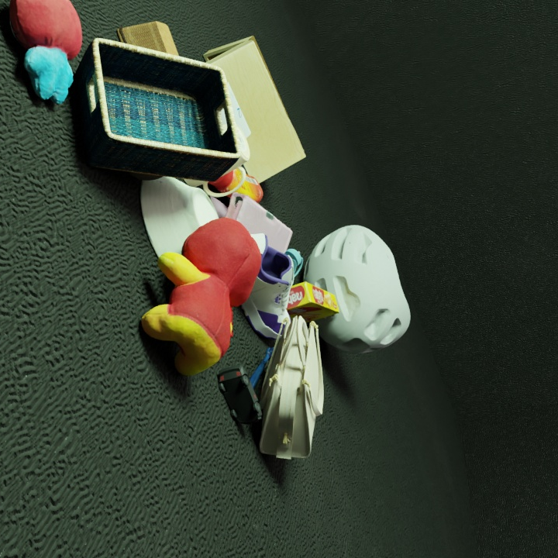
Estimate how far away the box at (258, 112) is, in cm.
141.0
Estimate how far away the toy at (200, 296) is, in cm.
92.2
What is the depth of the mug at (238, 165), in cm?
114.3
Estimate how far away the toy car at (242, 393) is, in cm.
102.8
